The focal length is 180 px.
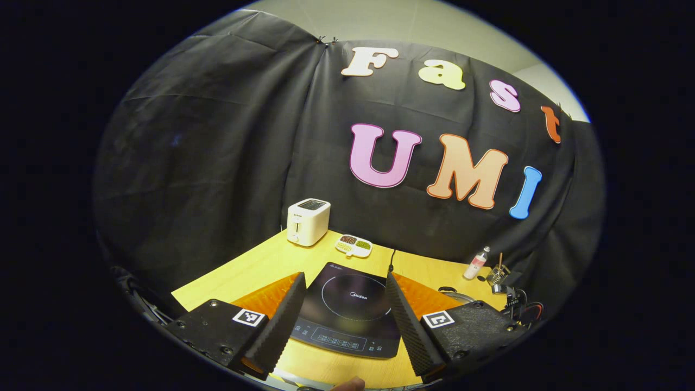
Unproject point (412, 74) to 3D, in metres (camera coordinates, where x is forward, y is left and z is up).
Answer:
(0.587, -0.318, 0.695)

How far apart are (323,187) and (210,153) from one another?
21.84 inches

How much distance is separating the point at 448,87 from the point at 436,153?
15.86 inches

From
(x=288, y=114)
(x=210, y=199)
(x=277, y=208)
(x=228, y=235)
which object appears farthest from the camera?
(x=277, y=208)

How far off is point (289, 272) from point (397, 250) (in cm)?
53.2

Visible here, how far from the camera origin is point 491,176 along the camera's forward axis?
56.2 cm

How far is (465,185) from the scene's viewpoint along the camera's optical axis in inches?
24.36

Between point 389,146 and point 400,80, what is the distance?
40.2 centimetres

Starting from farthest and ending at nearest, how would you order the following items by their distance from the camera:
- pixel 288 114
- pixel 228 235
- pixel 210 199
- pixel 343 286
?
1. pixel 288 114
2. pixel 228 235
3. pixel 210 199
4. pixel 343 286

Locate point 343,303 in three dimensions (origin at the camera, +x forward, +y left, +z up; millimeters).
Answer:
(361, 9, -290)

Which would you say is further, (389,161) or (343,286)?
(389,161)

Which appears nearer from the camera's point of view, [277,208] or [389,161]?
[389,161]

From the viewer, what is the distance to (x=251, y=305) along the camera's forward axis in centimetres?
7.9

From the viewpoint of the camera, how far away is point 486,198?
1.949 ft

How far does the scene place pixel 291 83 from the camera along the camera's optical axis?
67.4cm

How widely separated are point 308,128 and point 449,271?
41.02 inches

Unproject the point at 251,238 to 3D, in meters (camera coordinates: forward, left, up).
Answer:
(0.782, 0.501, -0.226)

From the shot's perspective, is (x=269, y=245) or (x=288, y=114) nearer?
(x=269, y=245)

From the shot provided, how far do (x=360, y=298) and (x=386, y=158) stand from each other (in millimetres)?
623

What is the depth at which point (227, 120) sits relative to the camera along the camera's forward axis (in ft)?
1.61

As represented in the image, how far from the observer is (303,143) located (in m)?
0.83

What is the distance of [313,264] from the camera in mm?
570

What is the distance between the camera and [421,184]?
27.51 inches
